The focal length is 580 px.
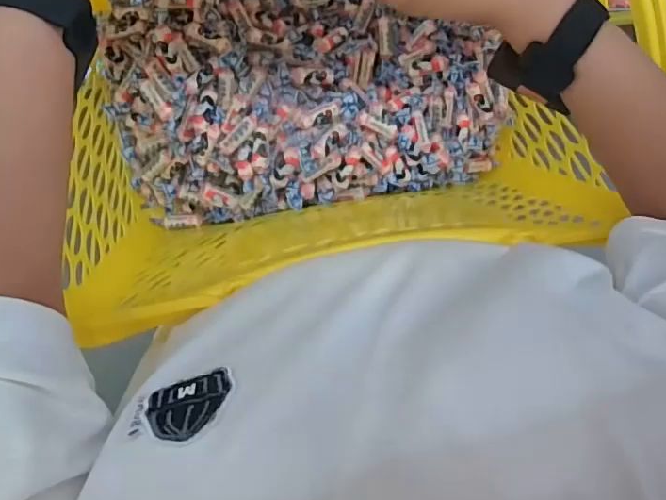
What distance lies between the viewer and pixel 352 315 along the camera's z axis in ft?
0.865

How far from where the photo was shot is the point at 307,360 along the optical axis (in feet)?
0.771

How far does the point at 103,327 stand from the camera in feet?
1.135

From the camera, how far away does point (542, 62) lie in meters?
0.336

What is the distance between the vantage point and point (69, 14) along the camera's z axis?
0.259 m

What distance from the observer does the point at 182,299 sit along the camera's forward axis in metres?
0.354

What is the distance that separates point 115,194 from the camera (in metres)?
0.501

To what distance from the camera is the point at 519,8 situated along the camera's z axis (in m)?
0.323
